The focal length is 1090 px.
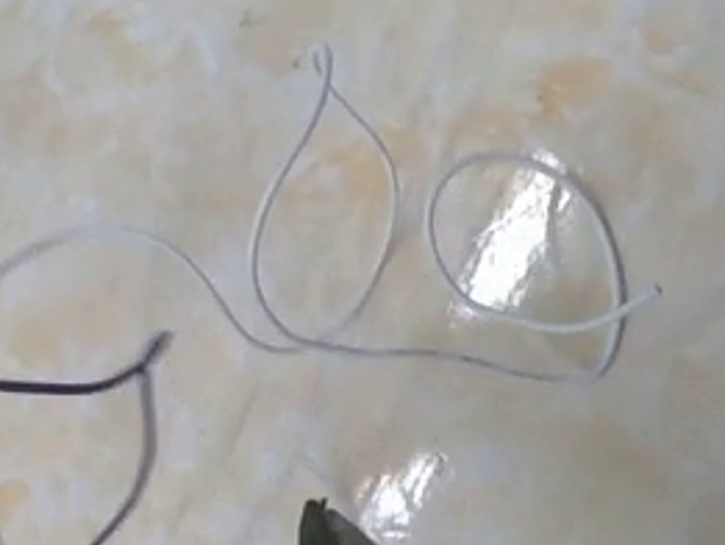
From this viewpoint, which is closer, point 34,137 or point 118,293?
point 118,293

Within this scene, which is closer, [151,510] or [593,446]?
[593,446]

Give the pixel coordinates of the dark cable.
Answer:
(123, 510)

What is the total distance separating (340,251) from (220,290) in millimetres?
40

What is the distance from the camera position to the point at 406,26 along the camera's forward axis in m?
0.27

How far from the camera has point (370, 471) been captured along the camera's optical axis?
0.26 metres

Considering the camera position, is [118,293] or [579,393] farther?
[118,293]

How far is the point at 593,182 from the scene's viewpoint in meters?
0.24

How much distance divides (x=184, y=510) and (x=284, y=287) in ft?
0.22

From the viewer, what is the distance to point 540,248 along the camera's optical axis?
0.792 ft

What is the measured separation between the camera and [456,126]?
257 millimetres

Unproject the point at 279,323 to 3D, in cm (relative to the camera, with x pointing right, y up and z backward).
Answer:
(-2.2, -1.3, -27.9)

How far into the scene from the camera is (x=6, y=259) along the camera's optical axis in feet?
1.15

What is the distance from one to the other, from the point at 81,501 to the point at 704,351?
0.18m

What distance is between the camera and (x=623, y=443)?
225 millimetres

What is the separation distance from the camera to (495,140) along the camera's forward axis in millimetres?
251

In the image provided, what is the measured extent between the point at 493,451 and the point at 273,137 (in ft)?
0.33

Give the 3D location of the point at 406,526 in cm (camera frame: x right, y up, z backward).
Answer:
(1.0, -5.8, -25.0)
